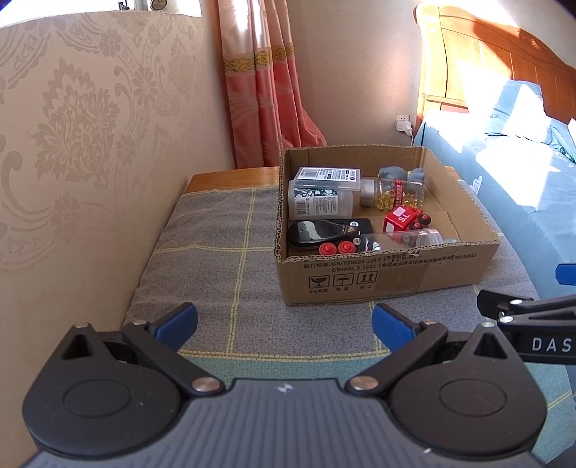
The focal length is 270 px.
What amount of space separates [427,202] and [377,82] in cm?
119.3

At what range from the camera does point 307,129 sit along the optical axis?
1.152m

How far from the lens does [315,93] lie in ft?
4.146

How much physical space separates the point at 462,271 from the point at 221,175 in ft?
1.488

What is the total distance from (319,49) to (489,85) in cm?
92.7

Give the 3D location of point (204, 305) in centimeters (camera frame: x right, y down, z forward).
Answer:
(-9.2, 7.4, 29.5)

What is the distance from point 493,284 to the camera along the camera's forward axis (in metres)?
0.276

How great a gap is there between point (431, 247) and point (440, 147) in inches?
42.65

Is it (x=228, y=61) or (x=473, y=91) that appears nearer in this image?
(x=228, y=61)

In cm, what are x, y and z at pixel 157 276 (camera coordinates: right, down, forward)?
(-17.0, 4.7, 33.0)

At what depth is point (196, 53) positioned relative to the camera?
529 mm

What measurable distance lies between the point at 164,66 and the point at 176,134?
0.144m

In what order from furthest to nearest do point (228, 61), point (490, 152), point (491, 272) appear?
point (490, 152) → point (228, 61) → point (491, 272)

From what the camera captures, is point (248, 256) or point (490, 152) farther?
point (490, 152)

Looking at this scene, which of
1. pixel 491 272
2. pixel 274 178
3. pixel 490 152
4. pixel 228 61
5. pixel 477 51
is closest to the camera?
pixel 491 272

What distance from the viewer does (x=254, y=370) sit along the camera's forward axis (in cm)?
24.4

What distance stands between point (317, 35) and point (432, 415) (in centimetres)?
146.9

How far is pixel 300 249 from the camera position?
1.091 ft

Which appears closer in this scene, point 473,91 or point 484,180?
point 484,180

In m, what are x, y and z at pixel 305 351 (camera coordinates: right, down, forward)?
(0.021, 0.111, 0.255)

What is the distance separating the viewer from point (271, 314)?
28.8 centimetres

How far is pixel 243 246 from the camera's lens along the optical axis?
368 millimetres

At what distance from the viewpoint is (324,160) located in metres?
0.433
